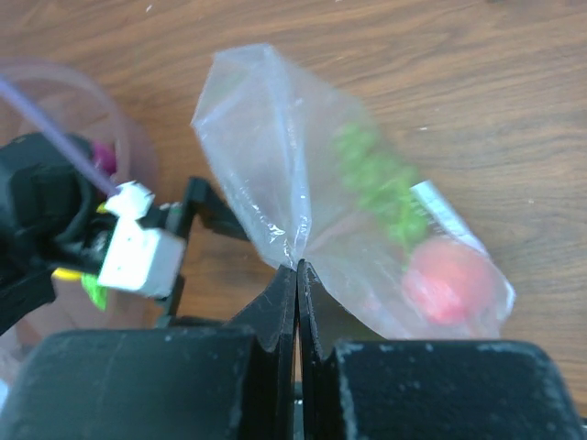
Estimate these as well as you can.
Question: Please tell me the depth of the spot at pixel <242, 41> as seen from the camera. Don't use digits.
Answer: seventeen inches

Question: How far from the camera would you say the spot at pixel <152, 263> is? Don't use digits.
Answer: nine inches

Question: Out of the spot at pixel <281, 416> and the spot at pixel <382, 72>, which is closer in?
Answer: the spot at pixel <281, 416>

Question: Depth-wise, the spot at pixel <238, 32> or the spot at pixel <1, 258>: which comes first?
Answer: the spot at pixel <1, 258>

Question: Tell me the distance between the camera and the spot at pixel <289, 17>. Don't use digits.
Answer: sixteen inches

Question: Estimate, in the real 3D scene, the distance from the spot at pixel <382, 72> to the spot at pixel <152, 263>. Don't use digits.
Answer: twelve inches

